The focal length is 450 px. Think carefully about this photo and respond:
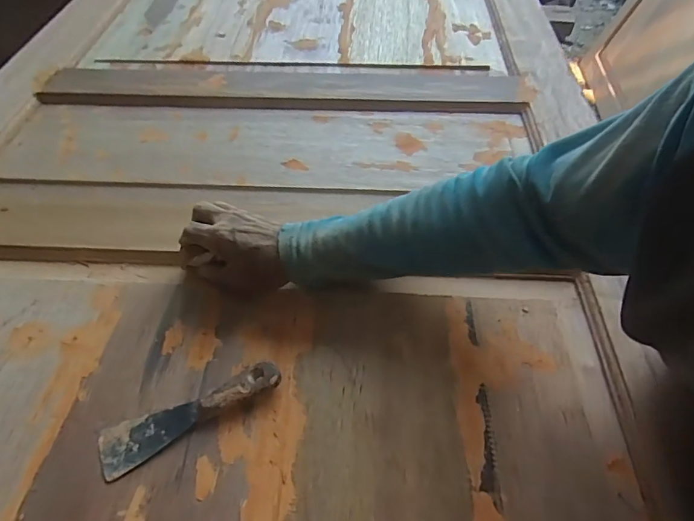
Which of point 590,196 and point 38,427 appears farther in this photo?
point 38,427

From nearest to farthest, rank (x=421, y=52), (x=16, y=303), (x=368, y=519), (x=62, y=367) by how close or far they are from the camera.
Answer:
(x=368, y=519), (x=62, y=367), (x=16, y=303), (x=421, y=52)

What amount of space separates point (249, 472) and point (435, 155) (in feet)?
1.529

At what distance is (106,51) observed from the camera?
0.859m

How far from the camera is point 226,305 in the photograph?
1.587 ft

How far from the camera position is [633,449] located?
406mm

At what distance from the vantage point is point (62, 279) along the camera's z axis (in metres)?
0.518

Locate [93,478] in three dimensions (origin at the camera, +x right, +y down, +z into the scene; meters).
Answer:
(-0.215, 0.185, 0.384)

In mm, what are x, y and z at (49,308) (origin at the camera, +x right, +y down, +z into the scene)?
(-322, 52, 489)

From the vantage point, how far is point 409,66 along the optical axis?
0.807 metres

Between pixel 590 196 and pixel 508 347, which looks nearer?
pixel 590 196

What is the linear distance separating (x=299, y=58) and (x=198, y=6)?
13.44 inches

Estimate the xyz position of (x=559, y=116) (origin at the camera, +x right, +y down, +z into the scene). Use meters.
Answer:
(0.328, -0.222, 0.699)

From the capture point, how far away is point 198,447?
15.63 inches

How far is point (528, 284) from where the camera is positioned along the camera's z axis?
507mm

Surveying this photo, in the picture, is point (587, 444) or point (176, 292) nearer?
point (587, 444)

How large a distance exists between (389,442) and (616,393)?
8.92 inches

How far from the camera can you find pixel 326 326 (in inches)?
18.29

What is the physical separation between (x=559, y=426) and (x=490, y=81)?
57.5cm

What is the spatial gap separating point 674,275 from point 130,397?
1.483 ft

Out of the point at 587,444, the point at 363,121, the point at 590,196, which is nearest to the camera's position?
the point at 590,196

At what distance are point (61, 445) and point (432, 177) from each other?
0.508 m

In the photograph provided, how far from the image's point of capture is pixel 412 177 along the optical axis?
61.4cm
